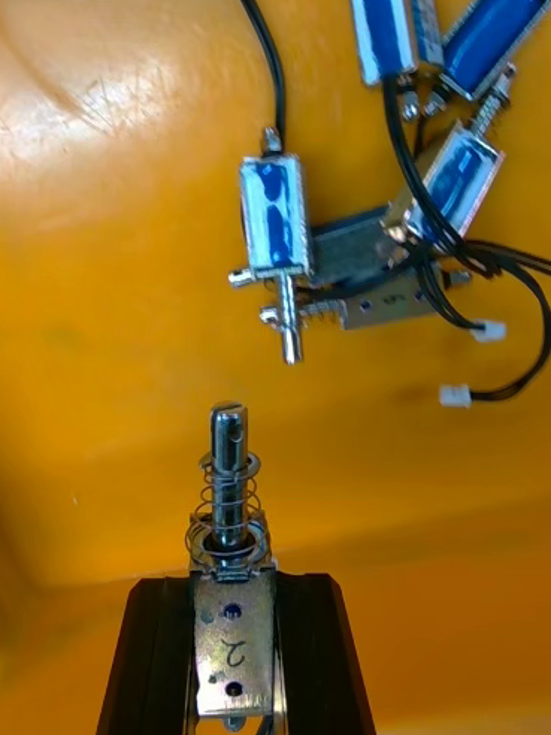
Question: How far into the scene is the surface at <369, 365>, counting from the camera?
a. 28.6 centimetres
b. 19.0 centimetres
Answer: b

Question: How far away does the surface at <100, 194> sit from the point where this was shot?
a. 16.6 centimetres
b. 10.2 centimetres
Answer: a

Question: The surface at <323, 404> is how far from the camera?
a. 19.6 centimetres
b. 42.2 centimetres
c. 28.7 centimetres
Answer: a

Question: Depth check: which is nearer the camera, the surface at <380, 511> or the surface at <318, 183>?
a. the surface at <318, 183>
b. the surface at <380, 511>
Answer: a

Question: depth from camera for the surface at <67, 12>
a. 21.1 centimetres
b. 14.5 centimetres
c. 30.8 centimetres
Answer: b

